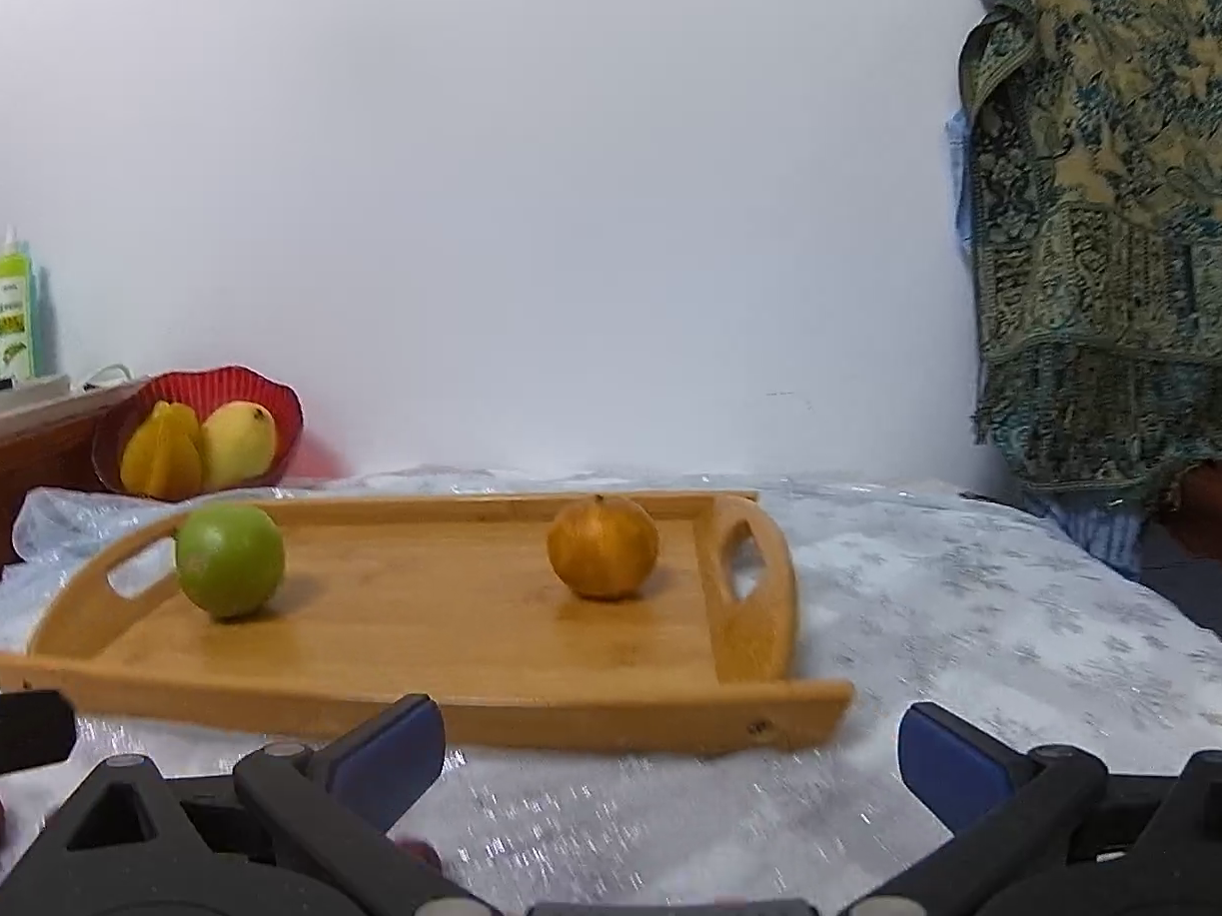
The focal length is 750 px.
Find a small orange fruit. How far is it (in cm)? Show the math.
Pixel: (604, 547)
Edges: (547, 548), (659, 548)
Apparent span = 659 − 547 = 112 px
Actual span ≈ 5.4 cm
Distance from the camera = focal length × actual span / apparent span = 750 × 5.4 / 112 = 36.2 cm
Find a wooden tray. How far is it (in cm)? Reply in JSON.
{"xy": [444, 656], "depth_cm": 30.7}
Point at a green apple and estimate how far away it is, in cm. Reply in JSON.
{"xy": [231, 557], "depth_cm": 31.5}
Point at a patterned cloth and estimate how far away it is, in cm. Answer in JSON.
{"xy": [1163, 207], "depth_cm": 62.8}
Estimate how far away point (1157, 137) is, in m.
0.612
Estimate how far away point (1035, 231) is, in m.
0.672
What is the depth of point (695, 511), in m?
0.486
